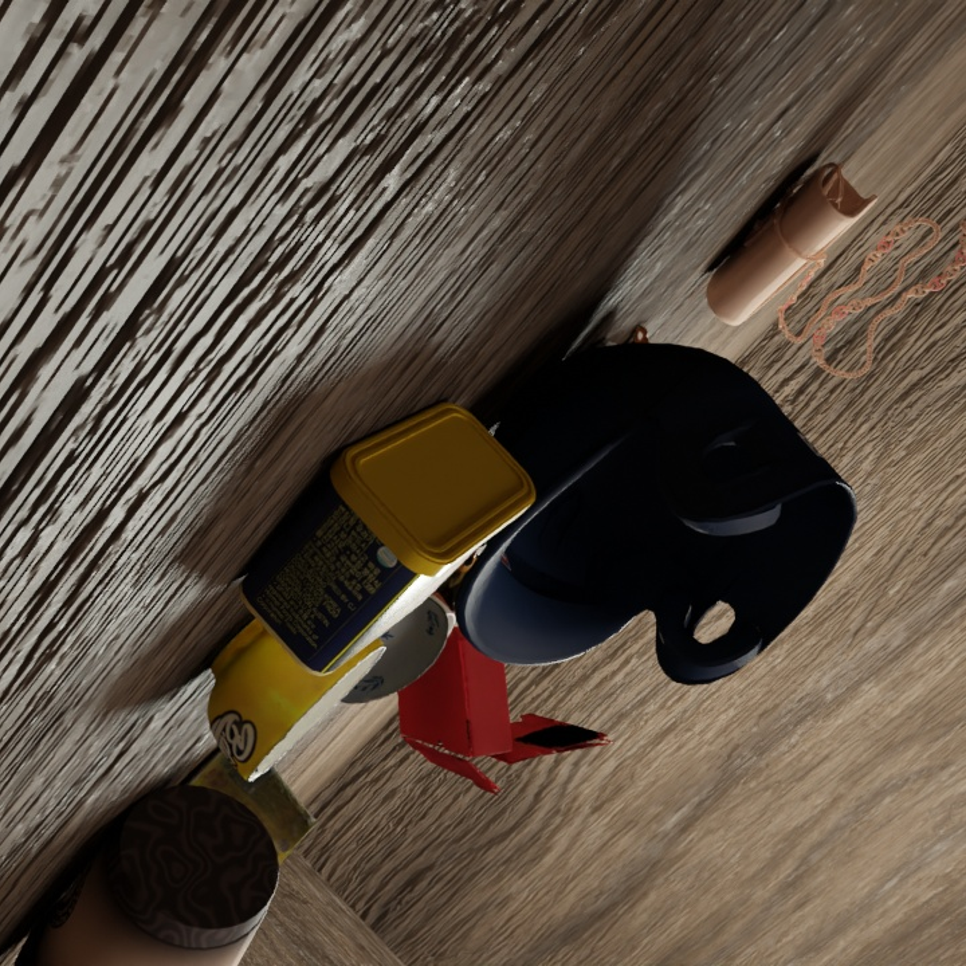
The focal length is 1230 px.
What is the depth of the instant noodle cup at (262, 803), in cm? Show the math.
Endpoints: (208, 758), (304, 837)
Real span ≈ 11.2 cm
Span in the image = √((304 - 208)² + (837 - 758)²) = 124 px
Distance from the camera = focal length · real span / span in the image = 1230 · 11.2 / 124 = 111.1 cm
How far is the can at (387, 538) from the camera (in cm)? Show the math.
Endpoints: (268, 630), (490, 432)
Real span ≈ 15.8 cm
Span in the image = √((490 - 268)² + (630 - 432)²) = 297 px
Distance from the camera = focal length · real span / span in the image = 1230 · 15.8 / 297 = 65.4 cm
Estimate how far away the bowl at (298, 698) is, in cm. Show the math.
Endpoints: (379, 640), (242, 777)
Real span ≈ 12.0 cm
Span in the image = √((379 - 242)² + (777 - 640)²) = 194 px
Distance from the camera = focal length · real span / span in the image = 1230 · 12.0 / 194 = 76.1 cm
